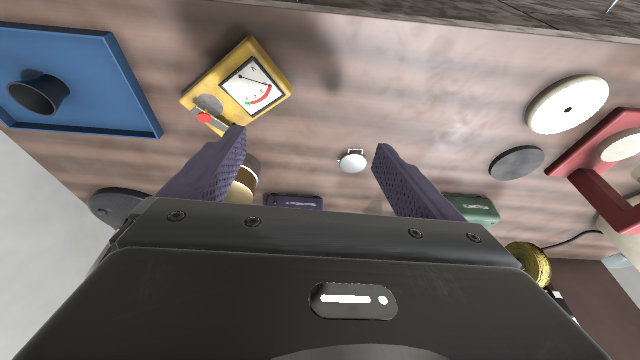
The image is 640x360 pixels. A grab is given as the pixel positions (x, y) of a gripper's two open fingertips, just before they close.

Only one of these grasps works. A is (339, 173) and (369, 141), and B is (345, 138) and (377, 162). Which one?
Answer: A

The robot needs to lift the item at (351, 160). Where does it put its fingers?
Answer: [[329, 162], [373, 156]]

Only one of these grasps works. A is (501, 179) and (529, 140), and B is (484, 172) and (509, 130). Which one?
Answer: A

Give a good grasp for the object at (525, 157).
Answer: [[483, 176], [548, 145]]

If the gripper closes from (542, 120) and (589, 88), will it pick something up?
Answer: No

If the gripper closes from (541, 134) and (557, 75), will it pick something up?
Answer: Yes

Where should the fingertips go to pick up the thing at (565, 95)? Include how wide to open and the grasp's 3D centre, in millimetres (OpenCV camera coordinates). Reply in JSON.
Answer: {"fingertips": [[522, 130], [607, 71]], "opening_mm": 90, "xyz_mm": [297, -94, 290]}

